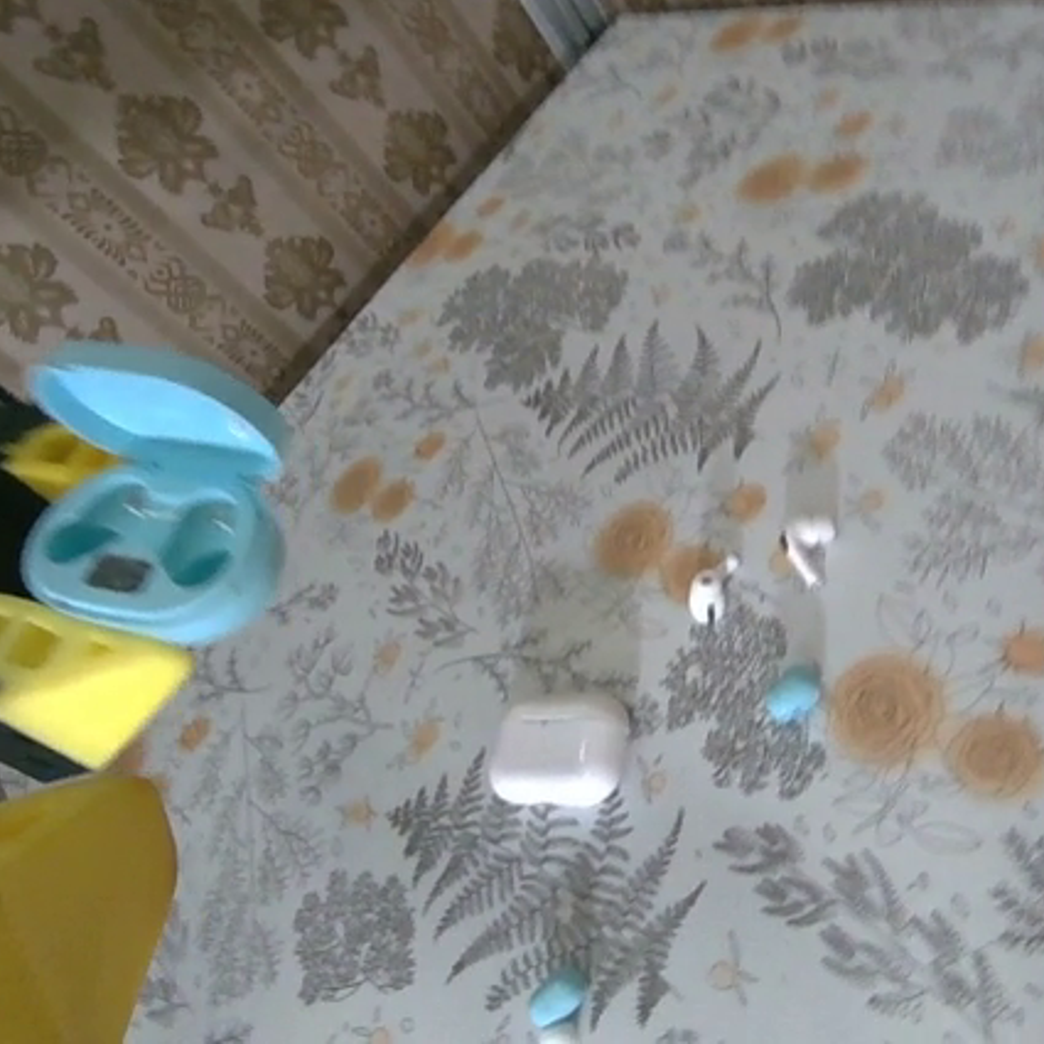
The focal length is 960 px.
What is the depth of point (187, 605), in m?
0.204
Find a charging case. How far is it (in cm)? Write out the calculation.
Pixel: (163, 546)
Endpoints: (149, 634), (160, 351)
Apparent size = √((160 − 149)² + (634 − 351)²) = 283 px
True size ≈ 6.1 cm
Depth = focal length × true size ÷ apparent size = 960 × 6.1 ÷ 283 = 20.7 cm
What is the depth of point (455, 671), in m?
0.453
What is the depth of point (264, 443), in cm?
21.7
